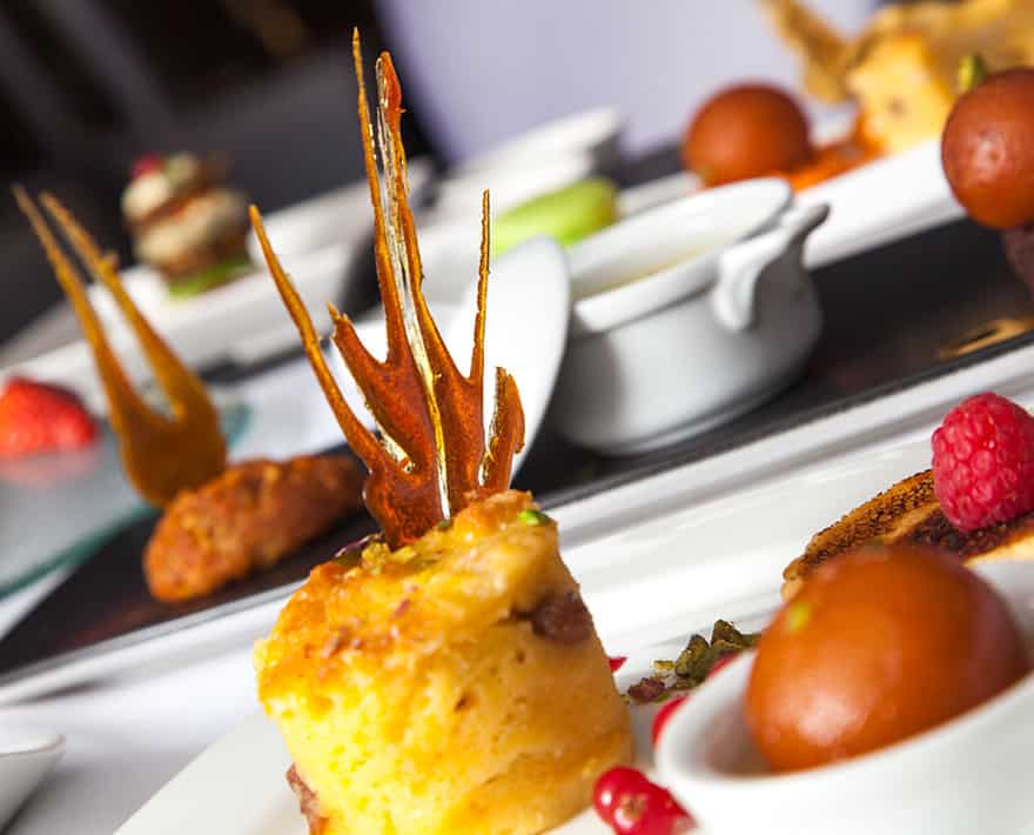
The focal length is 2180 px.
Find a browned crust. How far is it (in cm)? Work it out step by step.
Pixel: (247, 521)
Endpoints: (146, 573), (357, 467)
Span in the image = sqrt((357 - 146)**2 + (573 - 467)**2) = 236 px
Physical span ~ 5.3 cm
Distance = focal length * physical span / span in the image = 2180 * 5.3 / 236 = 49.0 cm
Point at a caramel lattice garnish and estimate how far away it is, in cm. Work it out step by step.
Pixel: (414, 358)
Endpoints: (354, 37), (438, 520)
Span in the image = sqrt((438 - 354)**2 + (520 - 37)**2) = 490 px
Physical span ~ 8.2 cm
Distance = focal length * physical span / span in the image = 2180 * 8.2 / 490 = 36.5 cm
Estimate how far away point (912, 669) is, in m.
0.291
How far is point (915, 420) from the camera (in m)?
0.417
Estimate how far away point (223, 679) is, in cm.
45.5
